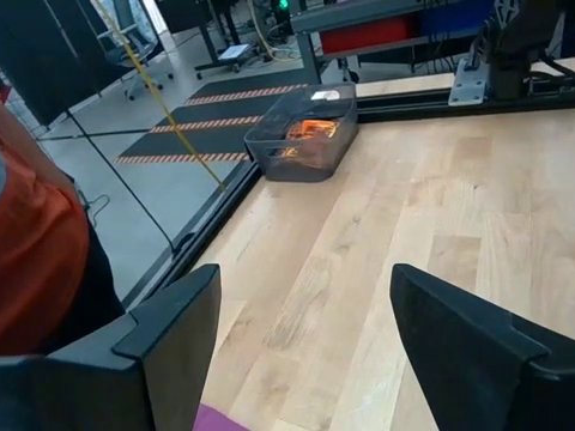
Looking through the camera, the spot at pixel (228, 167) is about 265 cm away.
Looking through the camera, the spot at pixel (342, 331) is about 39 cm away.
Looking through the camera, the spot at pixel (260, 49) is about 462 cm away.
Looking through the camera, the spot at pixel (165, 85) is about 490 cm away.
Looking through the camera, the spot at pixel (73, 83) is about 487 cm away.
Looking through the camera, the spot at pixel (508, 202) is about 47 cm away.
